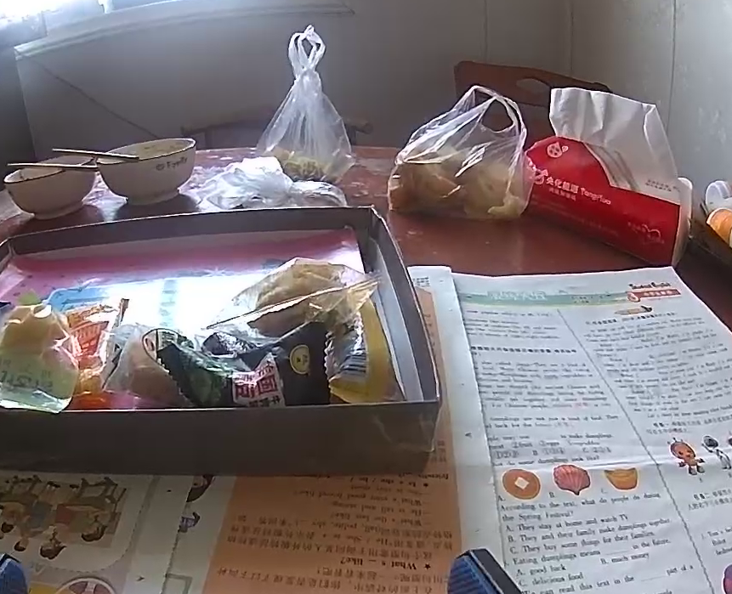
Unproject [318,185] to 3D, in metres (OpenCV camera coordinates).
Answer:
(-0.036, -0.092, 0.424)

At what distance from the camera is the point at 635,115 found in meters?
0.456

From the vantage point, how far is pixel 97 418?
0.602 feet

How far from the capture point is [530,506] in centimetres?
20.7

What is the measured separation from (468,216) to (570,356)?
227 mm

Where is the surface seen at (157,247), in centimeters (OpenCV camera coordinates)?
(-15.9, -4.3, 38.5)

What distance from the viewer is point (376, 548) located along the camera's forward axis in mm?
183

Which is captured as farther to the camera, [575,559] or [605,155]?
[605,155]

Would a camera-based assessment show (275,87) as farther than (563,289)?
Yes

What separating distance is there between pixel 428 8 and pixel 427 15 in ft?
0.077

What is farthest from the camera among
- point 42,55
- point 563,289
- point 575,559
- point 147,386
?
point 42,55

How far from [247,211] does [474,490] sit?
10.50 inches

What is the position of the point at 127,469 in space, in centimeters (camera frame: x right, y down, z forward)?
(-10.3, 7.4, 20.1)

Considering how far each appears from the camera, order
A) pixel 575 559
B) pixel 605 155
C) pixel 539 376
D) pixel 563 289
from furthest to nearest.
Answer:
pixel 605 155, pixel 563 289, pixel 539 376, pixel 575 559

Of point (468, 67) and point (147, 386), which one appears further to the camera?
point (468, 67)

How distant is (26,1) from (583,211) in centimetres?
134.2

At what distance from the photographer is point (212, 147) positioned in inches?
52.37

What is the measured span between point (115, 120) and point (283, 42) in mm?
503

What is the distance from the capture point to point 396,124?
4.545 ft

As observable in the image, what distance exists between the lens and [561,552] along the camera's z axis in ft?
0.609

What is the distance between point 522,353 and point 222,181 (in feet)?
1.015

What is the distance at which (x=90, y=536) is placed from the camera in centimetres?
17.2

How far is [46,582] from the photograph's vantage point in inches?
5.87
